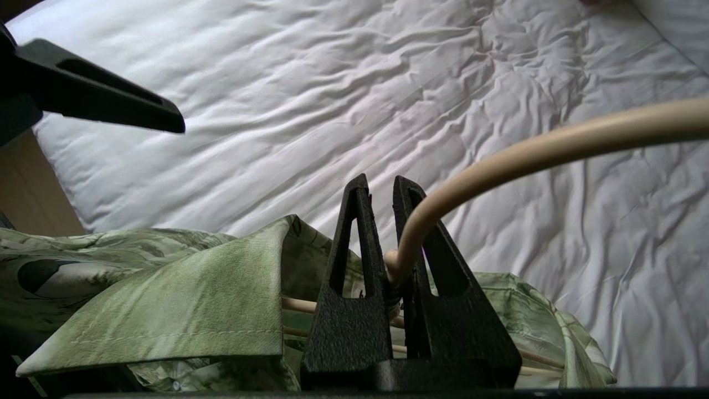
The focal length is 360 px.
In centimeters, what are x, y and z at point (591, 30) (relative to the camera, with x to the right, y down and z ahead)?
(45.5, -32.8, 68.2)

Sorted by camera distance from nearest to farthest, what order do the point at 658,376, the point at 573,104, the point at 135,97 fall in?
1. the point at 135,97
2. the point at 658,376
3. the point at 573,104

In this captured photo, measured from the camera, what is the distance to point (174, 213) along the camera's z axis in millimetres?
522

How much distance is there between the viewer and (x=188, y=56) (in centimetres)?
59.0

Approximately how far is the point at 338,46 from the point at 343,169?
229 millimetres

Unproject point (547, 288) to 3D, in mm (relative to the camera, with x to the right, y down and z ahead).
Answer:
(287, 132, 531)

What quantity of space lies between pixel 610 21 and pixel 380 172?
0.563m

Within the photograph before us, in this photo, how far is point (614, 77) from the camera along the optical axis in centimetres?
65.2

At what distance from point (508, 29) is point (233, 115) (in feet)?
1.732

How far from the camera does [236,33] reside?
0.611 metres

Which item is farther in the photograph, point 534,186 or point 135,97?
point 534,186

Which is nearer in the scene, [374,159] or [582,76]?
[374,159]

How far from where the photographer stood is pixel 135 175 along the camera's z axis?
532mm

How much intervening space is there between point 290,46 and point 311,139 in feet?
0.581

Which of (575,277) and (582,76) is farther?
(582,76)

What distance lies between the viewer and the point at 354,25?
0.639 m

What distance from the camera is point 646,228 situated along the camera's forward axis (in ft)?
1.864

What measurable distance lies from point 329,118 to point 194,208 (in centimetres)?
25.1

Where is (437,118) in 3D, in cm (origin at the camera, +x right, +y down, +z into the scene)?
(13.9, -13.7, 60.4)

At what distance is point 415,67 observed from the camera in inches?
24.52

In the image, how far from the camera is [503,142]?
598 mm

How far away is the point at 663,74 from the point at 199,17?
33.46 inches

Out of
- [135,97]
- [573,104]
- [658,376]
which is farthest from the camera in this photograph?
[573,104]
